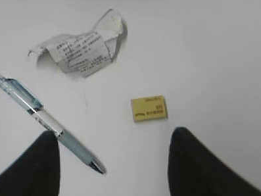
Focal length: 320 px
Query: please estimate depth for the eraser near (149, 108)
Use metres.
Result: ~0.309 m
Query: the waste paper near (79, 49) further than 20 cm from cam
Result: Yep
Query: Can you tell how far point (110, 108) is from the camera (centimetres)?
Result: ~32.0 cm
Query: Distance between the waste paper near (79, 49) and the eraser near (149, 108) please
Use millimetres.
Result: ~87 mm
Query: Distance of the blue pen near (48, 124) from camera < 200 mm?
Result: Nope
